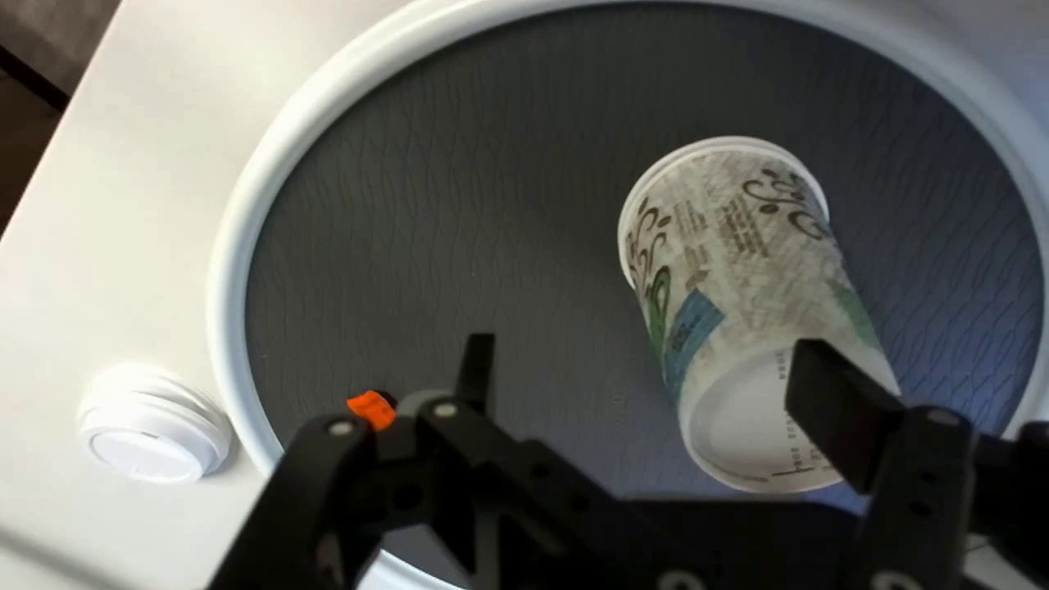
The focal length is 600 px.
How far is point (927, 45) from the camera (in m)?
0.220
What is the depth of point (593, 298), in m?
0.305
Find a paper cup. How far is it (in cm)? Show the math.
Pixel: (757, 271)
Endpoints: (656, 354), (850, 281)
Size in the image = √((850 − 656)² + (354 − 281)²) = 207 px
True size ≈ 6.4 cm
Distance = focal length × true size ÷ size in the image = 600 × 6.4 ÷ 207 = 18.6 cm
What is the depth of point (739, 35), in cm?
23.0
